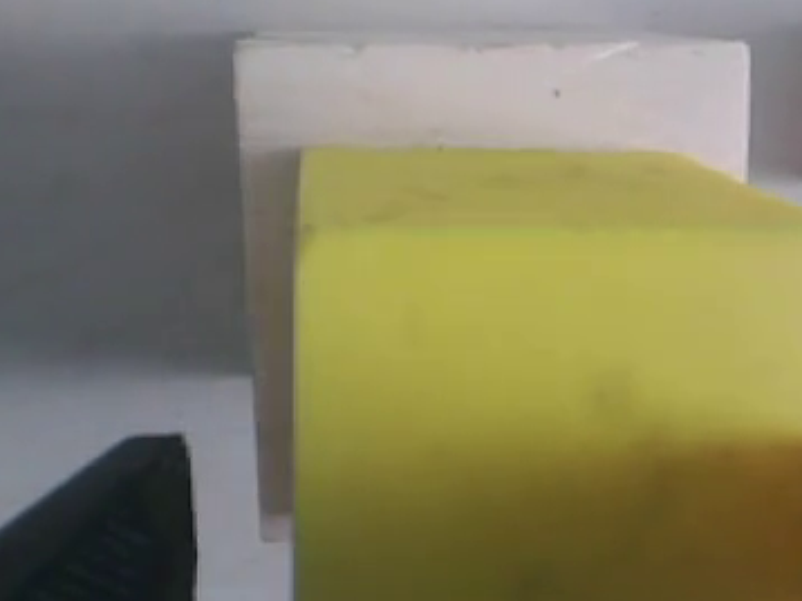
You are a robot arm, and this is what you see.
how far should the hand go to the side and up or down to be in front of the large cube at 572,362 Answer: 0.4 cm to the right; 2.0 cm up
